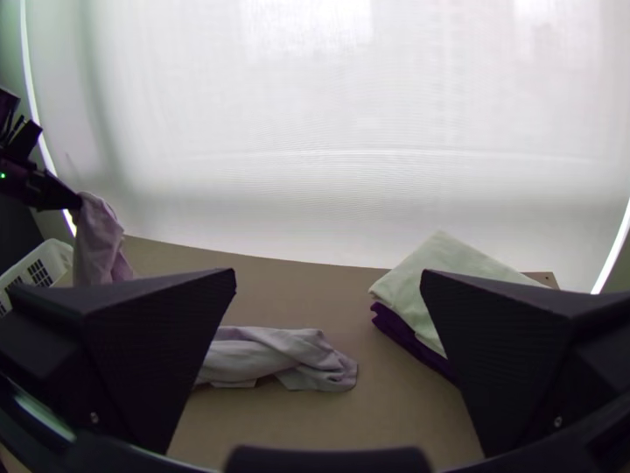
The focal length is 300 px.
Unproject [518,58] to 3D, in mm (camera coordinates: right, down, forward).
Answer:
(344, -290, 353)

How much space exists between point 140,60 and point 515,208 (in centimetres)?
89.1

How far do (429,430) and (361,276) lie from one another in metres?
0.32

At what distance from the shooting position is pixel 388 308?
0.43 meters

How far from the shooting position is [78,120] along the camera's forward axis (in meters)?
0.67

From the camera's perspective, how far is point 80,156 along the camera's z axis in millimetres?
754

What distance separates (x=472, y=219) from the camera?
1.796 feet

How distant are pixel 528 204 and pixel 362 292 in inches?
14.98

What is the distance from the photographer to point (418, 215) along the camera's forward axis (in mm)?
575

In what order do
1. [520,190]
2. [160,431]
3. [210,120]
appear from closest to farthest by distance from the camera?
1. [160,431]
2. [520,190]
3. [210,120]

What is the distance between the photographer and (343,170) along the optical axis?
563mm

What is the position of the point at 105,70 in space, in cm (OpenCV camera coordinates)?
(-56.3, -40.9, 55.5)

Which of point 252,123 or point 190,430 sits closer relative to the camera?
point 190,430

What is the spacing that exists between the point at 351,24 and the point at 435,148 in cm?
26.4

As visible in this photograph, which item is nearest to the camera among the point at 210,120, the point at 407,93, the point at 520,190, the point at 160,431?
the point at 160,431

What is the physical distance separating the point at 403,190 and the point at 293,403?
41.9 centimetres

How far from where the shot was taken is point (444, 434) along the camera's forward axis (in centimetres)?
29.6

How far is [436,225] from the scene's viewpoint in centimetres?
57.7

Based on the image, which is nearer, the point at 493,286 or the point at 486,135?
the point at 493,286

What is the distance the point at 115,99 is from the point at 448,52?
78.1 centimetres

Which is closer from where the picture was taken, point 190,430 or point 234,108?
point 190,430

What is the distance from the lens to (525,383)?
49 mm

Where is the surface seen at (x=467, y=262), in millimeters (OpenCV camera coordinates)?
(219, 42, 395)
